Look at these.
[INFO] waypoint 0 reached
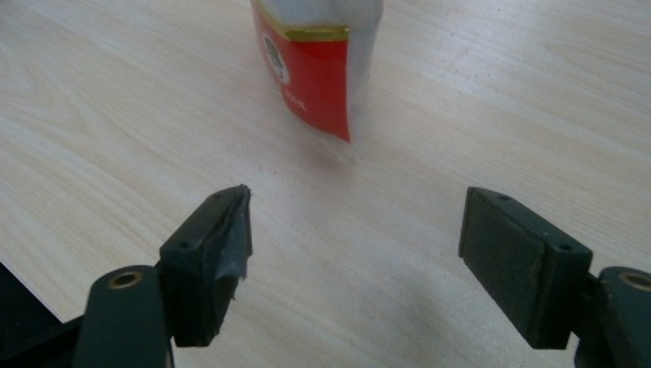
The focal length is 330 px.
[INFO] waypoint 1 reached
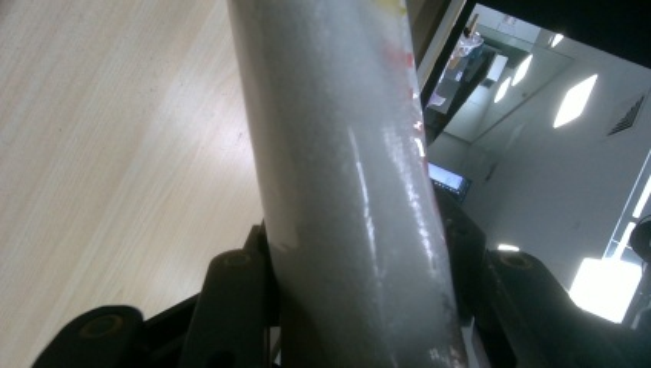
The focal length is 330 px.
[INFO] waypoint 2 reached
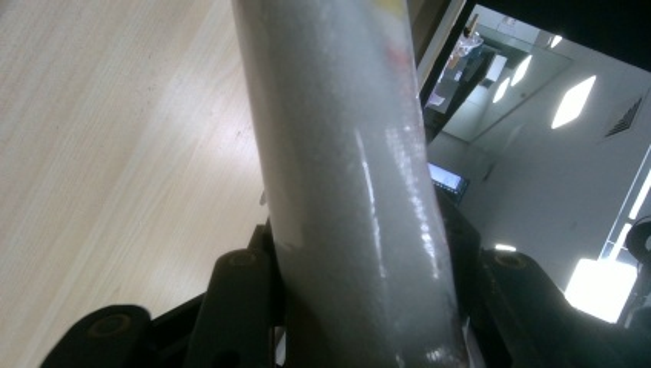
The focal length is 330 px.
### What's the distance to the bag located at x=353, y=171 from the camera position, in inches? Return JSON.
{"estimate_in": 2.6}

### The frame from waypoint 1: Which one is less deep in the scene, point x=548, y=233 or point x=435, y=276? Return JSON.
{"estimate": "point x=435, y=276"}

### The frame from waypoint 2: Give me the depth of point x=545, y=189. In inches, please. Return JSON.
{"estimate_in": 136.6}

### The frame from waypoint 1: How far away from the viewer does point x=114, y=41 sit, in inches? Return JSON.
{"estimate_in": 7.2}

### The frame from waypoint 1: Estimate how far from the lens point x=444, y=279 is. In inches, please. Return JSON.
{"estimate_in": 2.7}

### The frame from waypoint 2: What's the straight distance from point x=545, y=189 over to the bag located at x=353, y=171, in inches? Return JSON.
{"estimate_in": 161.9}

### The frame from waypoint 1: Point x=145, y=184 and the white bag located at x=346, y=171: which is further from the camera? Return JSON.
{"estimate": "point x=145, y=184"}

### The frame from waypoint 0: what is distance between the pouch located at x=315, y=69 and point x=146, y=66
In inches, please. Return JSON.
{"estimate_in": 5.2}

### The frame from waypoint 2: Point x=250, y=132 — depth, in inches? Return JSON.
{"estimate_in": 15.8}

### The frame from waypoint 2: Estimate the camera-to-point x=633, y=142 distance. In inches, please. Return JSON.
{"estimate_in": 115.5}

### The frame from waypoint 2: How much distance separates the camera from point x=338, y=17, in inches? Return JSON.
{"estimate_in": 2.6}

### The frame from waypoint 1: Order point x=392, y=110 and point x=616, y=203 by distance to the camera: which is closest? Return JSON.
{"estimate": "point x=392, y=110"}

